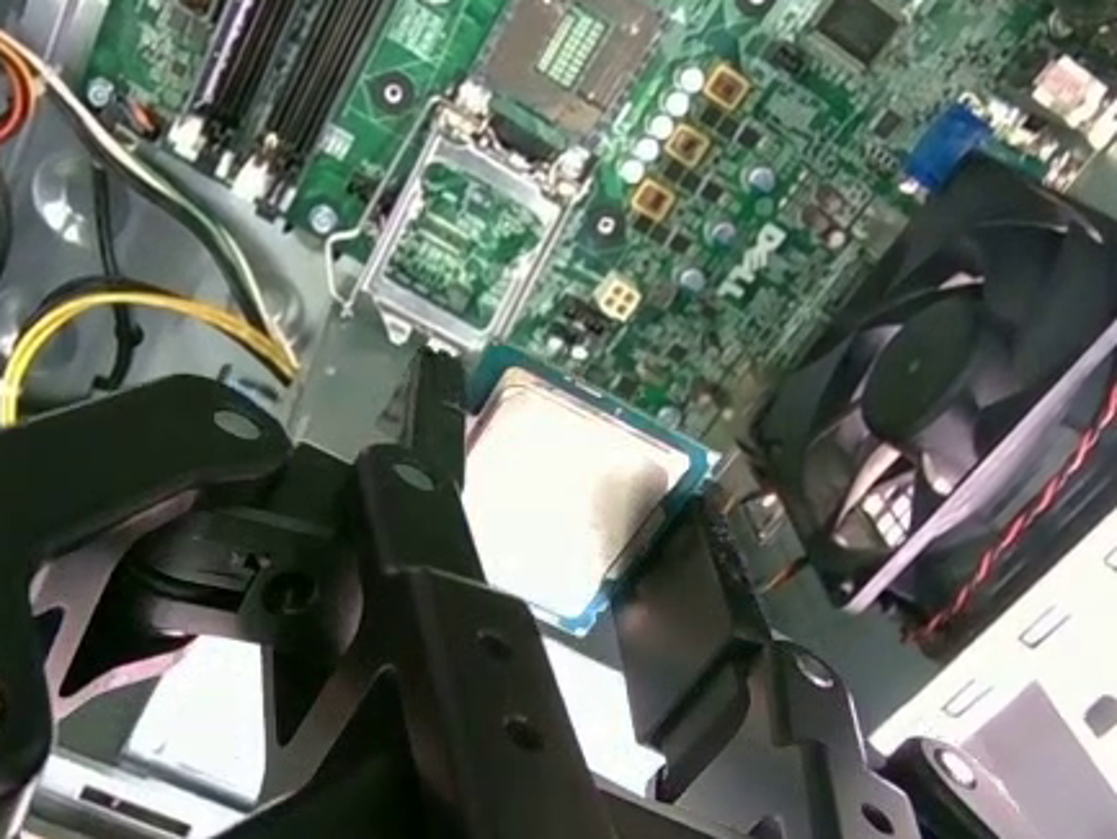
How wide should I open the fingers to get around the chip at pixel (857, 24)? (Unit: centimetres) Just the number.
2.1

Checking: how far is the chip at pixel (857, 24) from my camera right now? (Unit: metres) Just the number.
0.285

